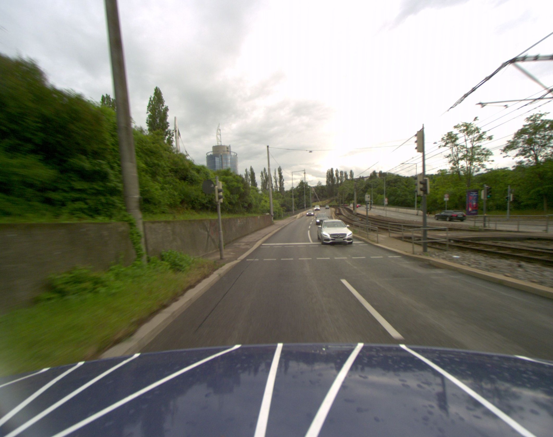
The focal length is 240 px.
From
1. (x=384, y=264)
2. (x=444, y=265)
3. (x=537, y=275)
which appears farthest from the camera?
(x=384, y=264)

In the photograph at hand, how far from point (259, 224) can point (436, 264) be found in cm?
1901

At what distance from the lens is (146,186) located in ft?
28.8

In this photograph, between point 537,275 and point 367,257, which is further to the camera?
point 367,257

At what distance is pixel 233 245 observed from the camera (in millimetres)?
15022

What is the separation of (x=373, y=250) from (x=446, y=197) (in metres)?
35.7

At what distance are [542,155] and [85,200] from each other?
4646cm

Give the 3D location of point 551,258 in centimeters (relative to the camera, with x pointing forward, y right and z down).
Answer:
(759, 900, 131)

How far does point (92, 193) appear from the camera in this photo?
21.7ft

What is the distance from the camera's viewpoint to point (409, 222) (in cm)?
2891

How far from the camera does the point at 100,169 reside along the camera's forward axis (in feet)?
21.4

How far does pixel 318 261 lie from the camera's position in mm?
9753

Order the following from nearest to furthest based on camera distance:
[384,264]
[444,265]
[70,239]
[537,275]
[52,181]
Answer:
[70,239], [52,181], [537,275], [444,265], [384,264]

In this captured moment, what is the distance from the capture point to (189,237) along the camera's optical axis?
9612mm

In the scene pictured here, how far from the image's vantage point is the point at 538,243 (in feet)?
33.9

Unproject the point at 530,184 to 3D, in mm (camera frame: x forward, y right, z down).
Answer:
(31103, 33741, -4430)

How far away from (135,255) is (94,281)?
165cm

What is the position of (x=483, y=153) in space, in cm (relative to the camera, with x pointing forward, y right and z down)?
(3760, 3289, -1031)

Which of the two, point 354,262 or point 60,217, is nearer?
point 60,217

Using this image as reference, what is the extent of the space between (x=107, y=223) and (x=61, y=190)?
4.39ft

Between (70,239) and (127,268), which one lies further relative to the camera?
(127,268)

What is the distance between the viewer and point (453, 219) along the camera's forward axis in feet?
95.1

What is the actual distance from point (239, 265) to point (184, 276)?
3.12 meters
